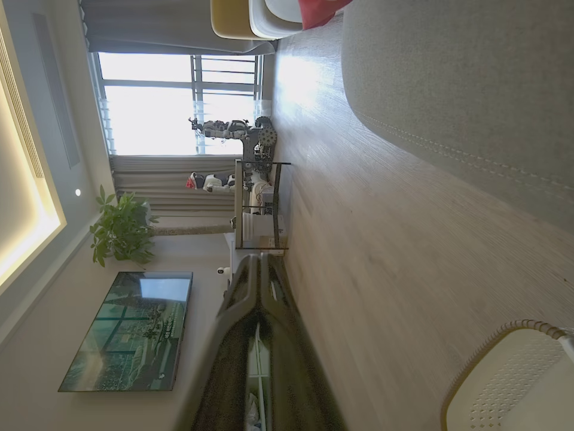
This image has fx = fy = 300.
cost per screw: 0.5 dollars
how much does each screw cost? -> 0.5 dollars
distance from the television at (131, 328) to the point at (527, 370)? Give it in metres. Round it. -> about 2.5 m
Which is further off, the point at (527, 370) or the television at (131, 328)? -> the television
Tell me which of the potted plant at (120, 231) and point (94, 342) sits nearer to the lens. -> point (94, 342)
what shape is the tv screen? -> rectangular
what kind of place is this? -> a living room
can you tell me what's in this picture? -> it's a sideways view of a bright room with a wood-look floor, a grey padded piece of furniture, a tv on the wall, a leafy plant and a window with grey curtains.
